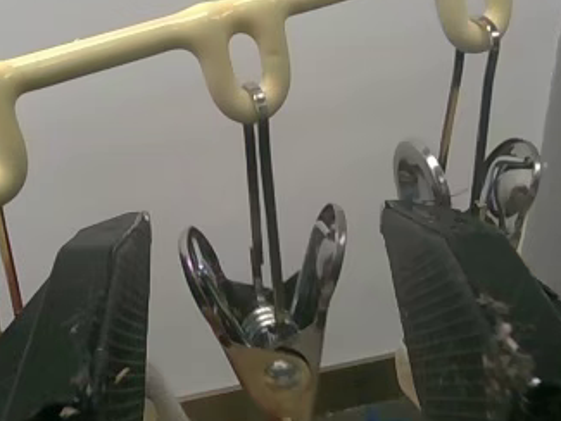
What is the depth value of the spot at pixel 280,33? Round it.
About 5 in
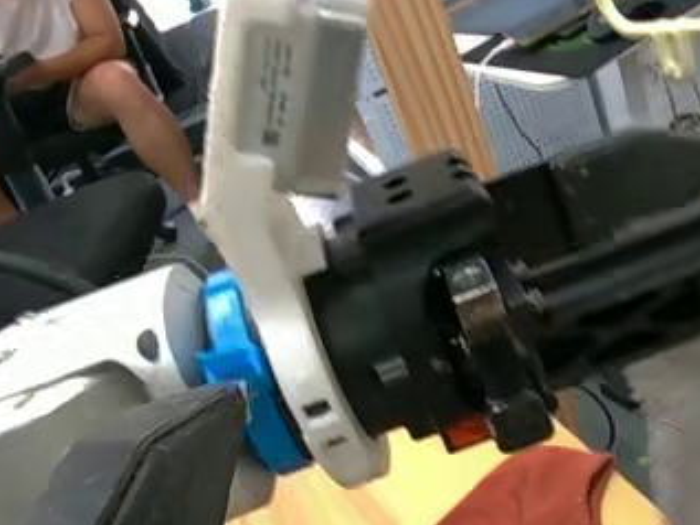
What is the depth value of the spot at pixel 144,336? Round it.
About 8 in
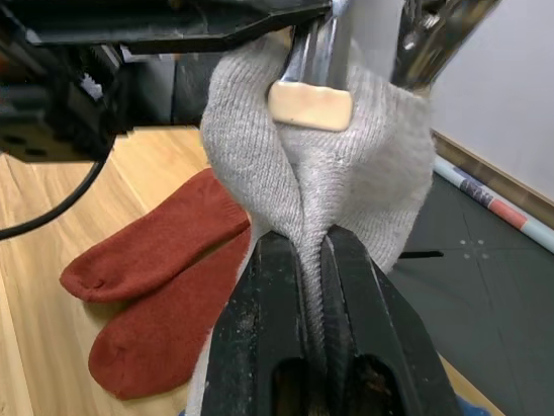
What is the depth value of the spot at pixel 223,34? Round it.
About 4 in
